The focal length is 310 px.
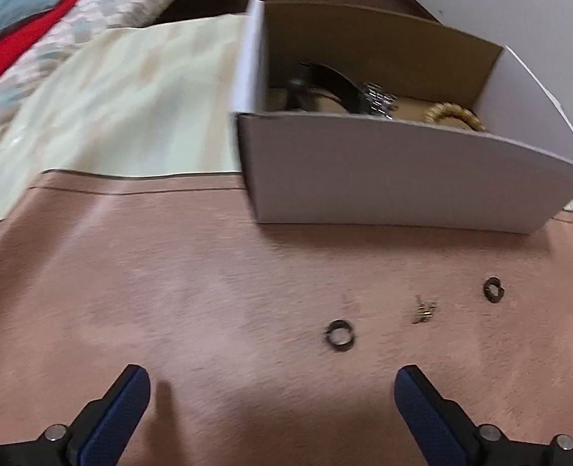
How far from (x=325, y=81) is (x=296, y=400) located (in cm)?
19.1

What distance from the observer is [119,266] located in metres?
0.140

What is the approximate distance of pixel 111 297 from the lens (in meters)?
0.132

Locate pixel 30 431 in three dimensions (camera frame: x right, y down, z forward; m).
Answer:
(-0.136, 0.099, 0.094)

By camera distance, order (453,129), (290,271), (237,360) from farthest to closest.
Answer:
(290,271)
(237,360)
(453,129)

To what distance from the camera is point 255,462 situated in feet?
0.331

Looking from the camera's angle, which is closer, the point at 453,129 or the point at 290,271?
the point at 453,129

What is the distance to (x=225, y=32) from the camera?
0.251 meters

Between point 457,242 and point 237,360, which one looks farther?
point 457,242

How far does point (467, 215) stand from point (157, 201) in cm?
16.6

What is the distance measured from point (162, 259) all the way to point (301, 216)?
0.071 metres

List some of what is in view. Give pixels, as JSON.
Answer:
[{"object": "dark ring", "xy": [339, 336]}]

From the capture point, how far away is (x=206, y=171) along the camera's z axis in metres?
0.169

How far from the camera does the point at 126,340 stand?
0.404ft

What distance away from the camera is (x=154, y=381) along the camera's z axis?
0.115m

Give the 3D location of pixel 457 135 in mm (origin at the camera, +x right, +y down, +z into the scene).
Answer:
(61, -37, 96)

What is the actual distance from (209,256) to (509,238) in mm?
176

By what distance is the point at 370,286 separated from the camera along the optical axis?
0.457ft
